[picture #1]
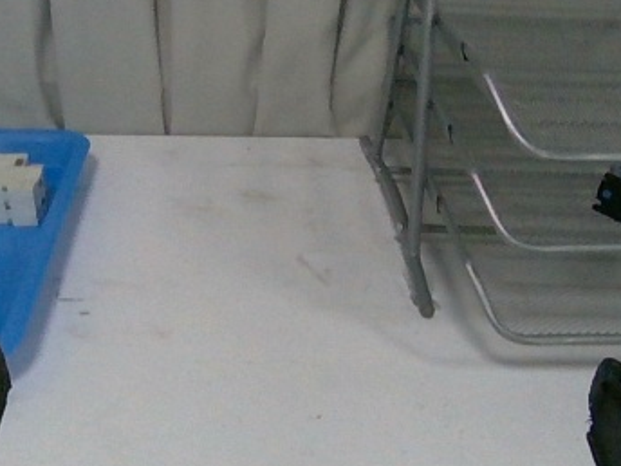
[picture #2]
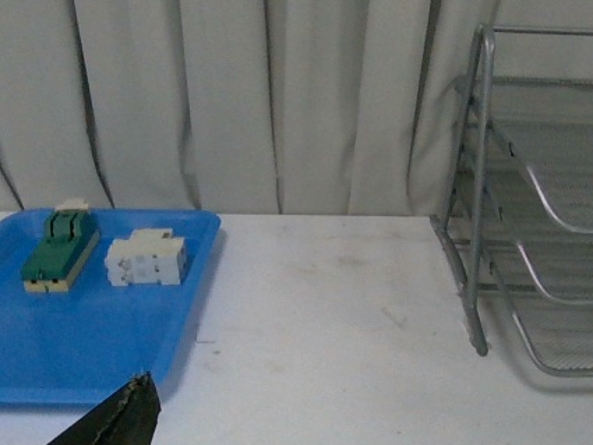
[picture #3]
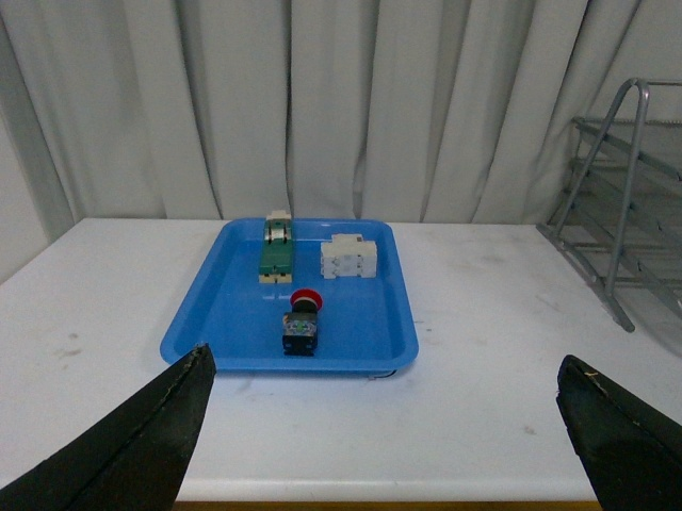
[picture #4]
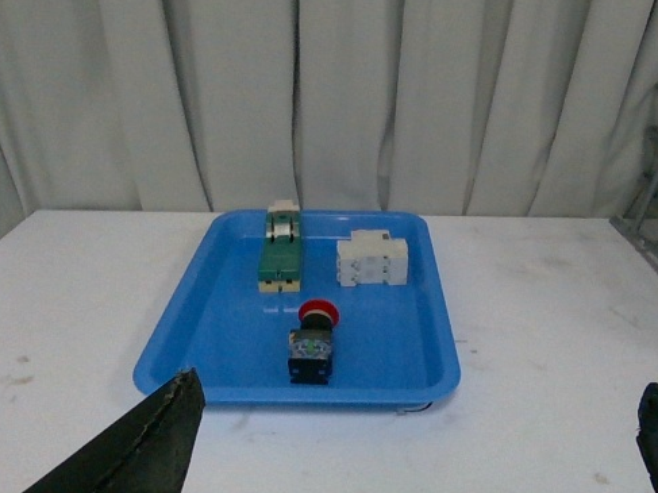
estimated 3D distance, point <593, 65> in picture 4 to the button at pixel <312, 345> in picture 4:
46 cm
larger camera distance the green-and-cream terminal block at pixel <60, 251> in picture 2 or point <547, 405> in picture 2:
The green-and-cream terminal block at pixel <60, 251> in picture 2
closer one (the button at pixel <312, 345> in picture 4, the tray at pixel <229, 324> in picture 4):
The button
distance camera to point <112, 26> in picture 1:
65 cm
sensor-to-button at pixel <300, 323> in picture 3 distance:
47 cm
